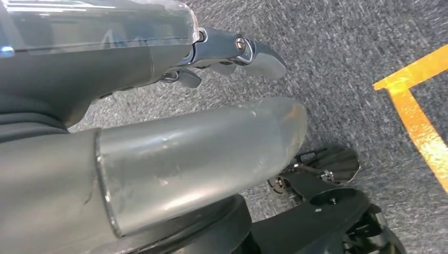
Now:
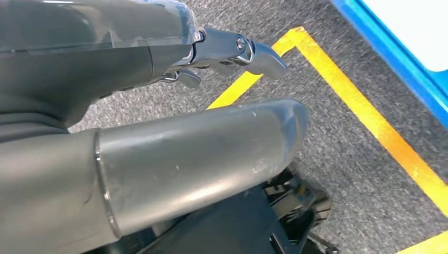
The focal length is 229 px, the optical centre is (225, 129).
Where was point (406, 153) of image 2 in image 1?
out of view
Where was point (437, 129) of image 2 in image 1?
out of view
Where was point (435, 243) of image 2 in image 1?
out of view
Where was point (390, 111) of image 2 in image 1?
out of view
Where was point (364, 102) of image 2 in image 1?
out of view
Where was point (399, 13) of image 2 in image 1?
out of view
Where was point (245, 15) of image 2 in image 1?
out of view
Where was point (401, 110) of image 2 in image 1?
out of view
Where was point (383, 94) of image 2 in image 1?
out of view
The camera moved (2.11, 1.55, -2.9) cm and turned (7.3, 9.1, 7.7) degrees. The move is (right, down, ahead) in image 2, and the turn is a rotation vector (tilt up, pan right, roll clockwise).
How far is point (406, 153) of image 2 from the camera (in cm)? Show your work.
In image 1: out of view, so can't triangulate
Estimated depth: about 19.9 cm
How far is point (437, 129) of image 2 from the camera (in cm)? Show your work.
In image 1: out of view, so can't triangulate
Estimated depth: about 18.9 cm
